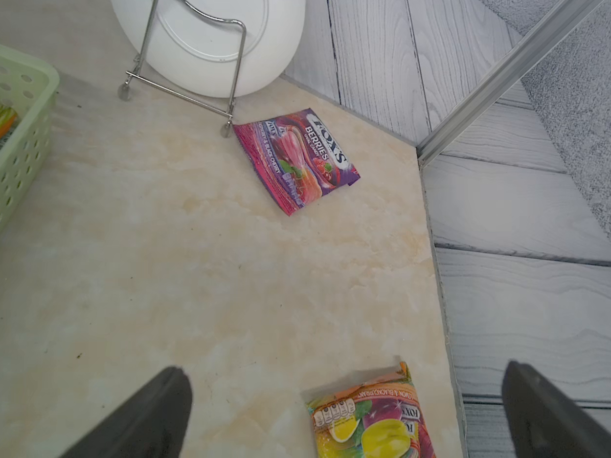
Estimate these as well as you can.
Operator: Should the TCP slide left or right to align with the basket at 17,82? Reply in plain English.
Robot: Left, judging by the image.
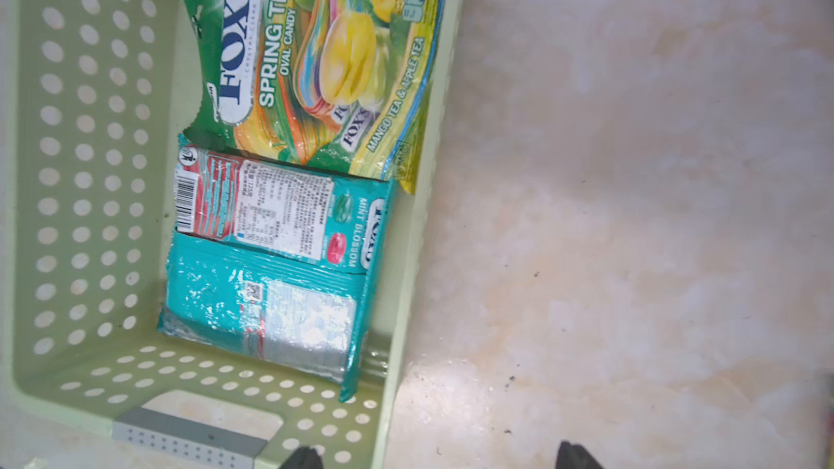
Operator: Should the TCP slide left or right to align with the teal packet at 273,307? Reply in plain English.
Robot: Left, judging by the image.
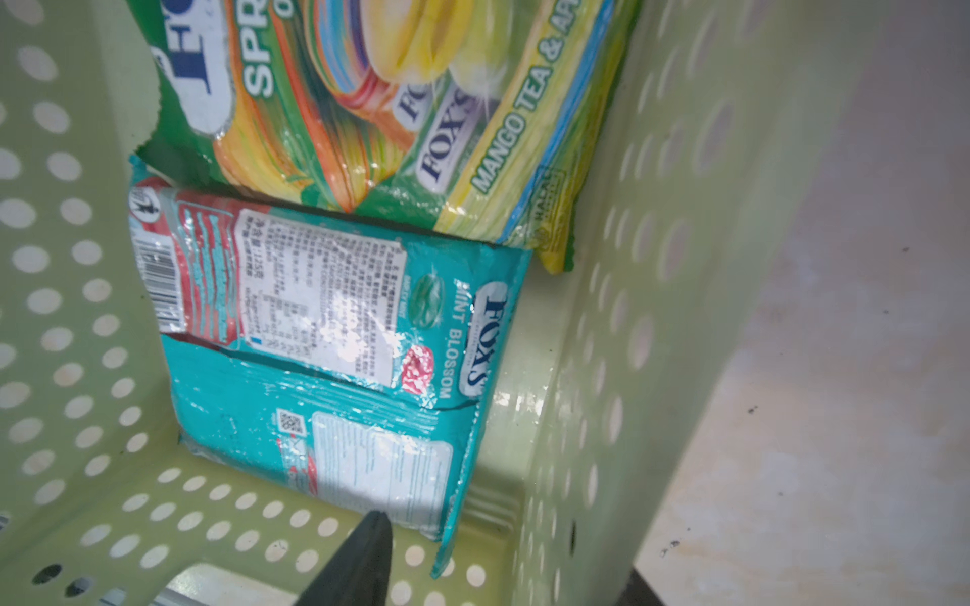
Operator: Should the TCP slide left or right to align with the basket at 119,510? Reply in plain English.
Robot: Left, judging by the image.
